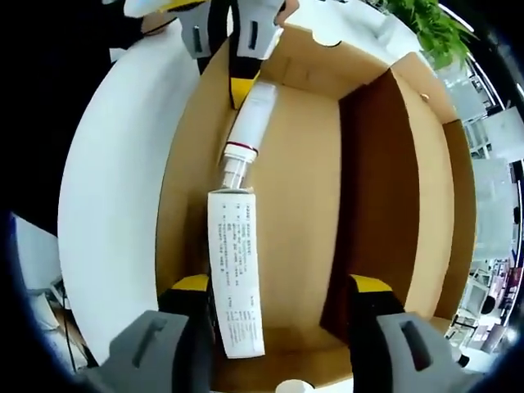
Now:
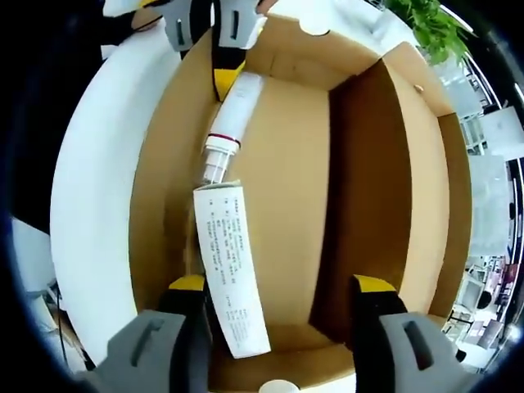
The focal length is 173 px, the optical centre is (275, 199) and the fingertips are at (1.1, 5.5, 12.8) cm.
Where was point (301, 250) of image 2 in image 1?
[311, 254]
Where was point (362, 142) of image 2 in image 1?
[372, 151]
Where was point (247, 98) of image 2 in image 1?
[263, 107]
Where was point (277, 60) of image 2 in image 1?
[289, 69]
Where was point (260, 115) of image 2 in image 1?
[276, 123]
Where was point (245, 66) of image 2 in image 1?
[259, 76]
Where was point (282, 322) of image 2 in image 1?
[293, 324]
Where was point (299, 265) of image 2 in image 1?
[309, 268]
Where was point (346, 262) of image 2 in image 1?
[356, 265]
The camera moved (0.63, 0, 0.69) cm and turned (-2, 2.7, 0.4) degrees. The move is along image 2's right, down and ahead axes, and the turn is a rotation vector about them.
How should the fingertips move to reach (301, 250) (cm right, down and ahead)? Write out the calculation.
In image 1: (311, 254)
Lens distortion: small
Corrected for the turn = (311, 254) rotated by (2, -2.7, -0.4) degrees = (303, 247)
Disparity in y = 247 - 250 = -3 px, too small to triangulate
Depth by eye ≈ 16.5 cm
Right of the camera ≈ 2.6 cm
Down from the camera ≈ 5.0 cm
From the fingertips = (right, down, depth) - fingertips = (2.6, 5.0, 16.5) - (1.1, 5.5, 12.8) = (1.5, -0.5, 3.7) cm
Between the fingers? no
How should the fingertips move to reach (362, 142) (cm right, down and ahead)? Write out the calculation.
In image 1: (372, 151)
Lens distortion: too large to triangulate
Depth by eye ≈ 14.5 cm
Right of the camera ≈ 8.3 cm
Down from the camera ≈ -5.5 cm
From the fingertips = (right, down, depth) - fingertips = (8.3, -5.5, 14.5) - (1.1, 5.5, 12.8) = (7.2, -11.0, 1.7) cm
Between the fingers? no
